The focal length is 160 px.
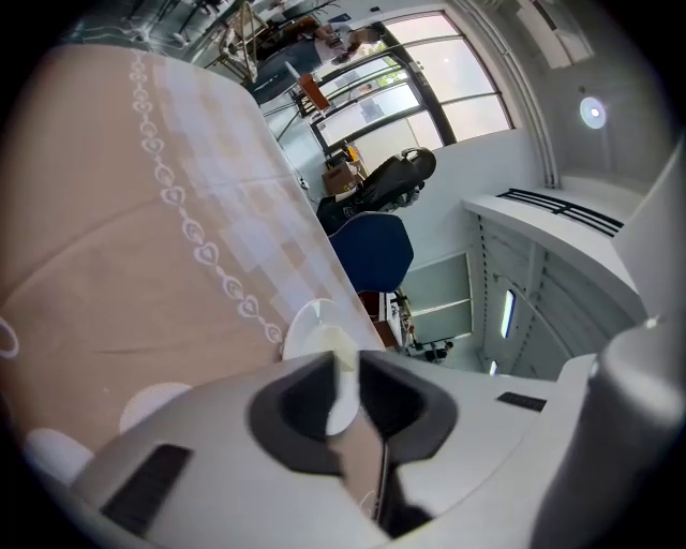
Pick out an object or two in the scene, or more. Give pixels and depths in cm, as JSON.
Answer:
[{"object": "plate", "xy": [304, 328], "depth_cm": 15.8}]

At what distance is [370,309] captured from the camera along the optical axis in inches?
70.13

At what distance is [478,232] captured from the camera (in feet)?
9.607

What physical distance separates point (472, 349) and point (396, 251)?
6.188 m

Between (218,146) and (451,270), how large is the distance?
4428 mm

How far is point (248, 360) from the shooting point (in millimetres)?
97

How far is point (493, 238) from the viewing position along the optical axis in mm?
2438

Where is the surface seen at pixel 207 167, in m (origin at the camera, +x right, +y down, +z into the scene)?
(-0.119, -0.091, 0.100)

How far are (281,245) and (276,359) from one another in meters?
0.114

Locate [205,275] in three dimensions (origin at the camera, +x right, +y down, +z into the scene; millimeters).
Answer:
(-93, 2, 89)

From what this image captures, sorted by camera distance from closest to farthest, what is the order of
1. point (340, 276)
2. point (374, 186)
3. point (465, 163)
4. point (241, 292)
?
point (241, 292) → point (340, 276) → point (374, 186) → point (465, 163)

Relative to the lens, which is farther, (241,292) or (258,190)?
(258,190)

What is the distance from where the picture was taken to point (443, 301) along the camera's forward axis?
4086mm

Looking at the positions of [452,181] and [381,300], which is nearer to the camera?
[381,300]

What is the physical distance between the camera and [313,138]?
104.67 inches

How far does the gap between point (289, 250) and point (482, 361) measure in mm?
6470

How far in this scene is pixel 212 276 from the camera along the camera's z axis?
0.094 meters

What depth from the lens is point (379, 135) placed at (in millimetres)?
2683
